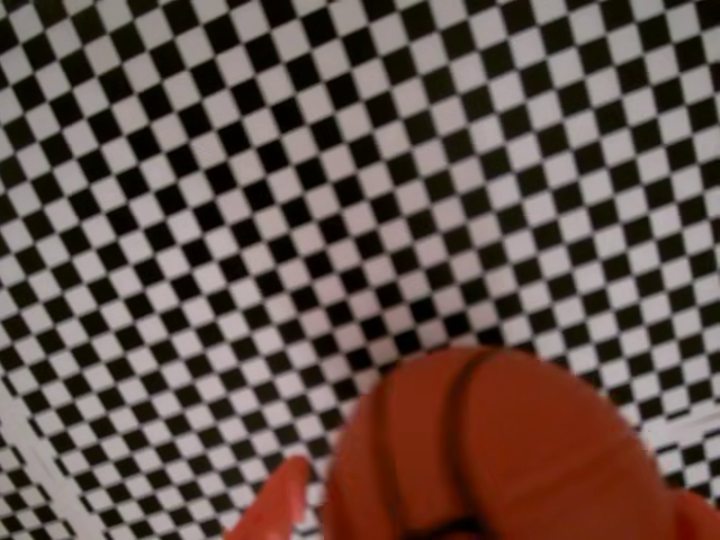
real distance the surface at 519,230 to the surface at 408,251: 3.2 cm.
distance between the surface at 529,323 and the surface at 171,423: 11.8 cm.
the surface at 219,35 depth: 10.0 cm.
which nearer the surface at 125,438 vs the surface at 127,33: The surface at 127,33.
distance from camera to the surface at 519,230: 11.1 cm.
